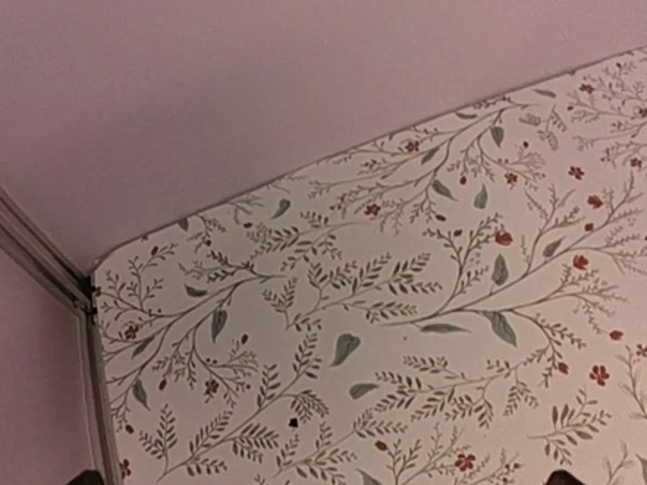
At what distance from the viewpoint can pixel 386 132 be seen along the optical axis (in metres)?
0.54

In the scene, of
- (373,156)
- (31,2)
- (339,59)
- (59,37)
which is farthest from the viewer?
(373,156)

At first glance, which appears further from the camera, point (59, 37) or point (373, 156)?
point (373, 156)

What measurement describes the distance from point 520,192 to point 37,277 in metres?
0.50

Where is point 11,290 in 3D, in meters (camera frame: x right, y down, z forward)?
(-0.298, 0.045, 0.413)

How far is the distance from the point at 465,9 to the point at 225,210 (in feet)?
1.05

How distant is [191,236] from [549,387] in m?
0.37

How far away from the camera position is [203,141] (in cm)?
46.3

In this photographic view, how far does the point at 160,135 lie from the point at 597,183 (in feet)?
1.40

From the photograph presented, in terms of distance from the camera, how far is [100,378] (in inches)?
17.61

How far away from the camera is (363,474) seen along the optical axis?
1.121 ft

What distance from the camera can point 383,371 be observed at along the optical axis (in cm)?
38.5

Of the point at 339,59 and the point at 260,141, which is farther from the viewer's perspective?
the point at 260,141

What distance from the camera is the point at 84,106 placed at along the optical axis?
38.7cm

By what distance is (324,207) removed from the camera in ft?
1.62

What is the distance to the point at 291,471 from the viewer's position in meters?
0.35

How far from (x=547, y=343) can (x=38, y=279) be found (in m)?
0.49

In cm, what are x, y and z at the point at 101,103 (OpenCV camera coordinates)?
(-19.0, -12.0, 39.1)

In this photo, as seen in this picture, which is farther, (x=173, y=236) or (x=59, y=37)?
(x=173, y=236)

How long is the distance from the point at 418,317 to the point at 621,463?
8.03 inches

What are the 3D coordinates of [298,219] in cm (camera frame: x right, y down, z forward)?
(-2.4, -2.3, 49.0)

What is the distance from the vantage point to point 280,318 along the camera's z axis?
0.43 metres

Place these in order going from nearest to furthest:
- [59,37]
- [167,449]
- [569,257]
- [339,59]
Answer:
[59,37] < [167,449] < [569,257] < [339,59]
